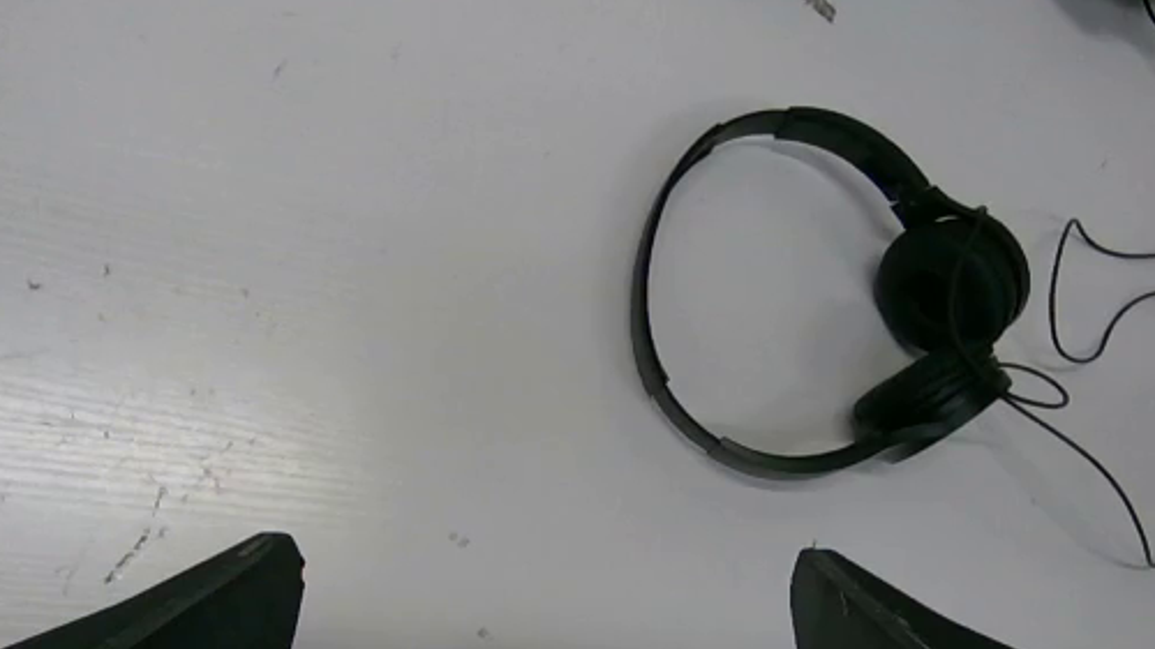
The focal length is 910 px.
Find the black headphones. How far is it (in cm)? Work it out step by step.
Pixel: (955, 271)
Edge pixels: (658, 193), (966, 421)
Span in the image = √((966 − 658)² + (421 − 193)²) = 383 px
Actual span ≈ 17.4 cm
Distance = focal length × actual span ÷ span in the image = 910 × 17.4 ÷ 383 = 41.3 cm
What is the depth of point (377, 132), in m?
0.388
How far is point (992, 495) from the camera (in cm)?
47.3
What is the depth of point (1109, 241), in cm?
52.0
